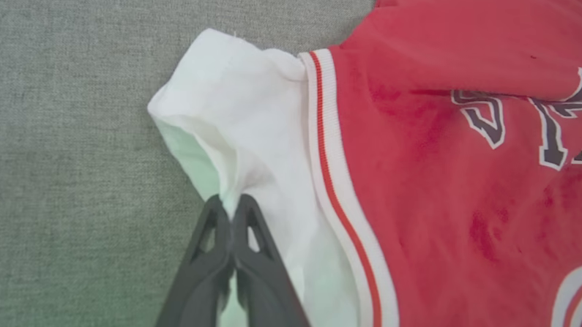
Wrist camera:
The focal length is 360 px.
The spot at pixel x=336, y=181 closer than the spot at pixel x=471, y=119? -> Yes.
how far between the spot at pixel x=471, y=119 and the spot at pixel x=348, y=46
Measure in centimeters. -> About 7.2 cm.
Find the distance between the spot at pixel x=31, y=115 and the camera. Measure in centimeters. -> About 12.7 cm.
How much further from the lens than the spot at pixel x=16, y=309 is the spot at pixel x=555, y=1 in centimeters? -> About 20.3 cm.
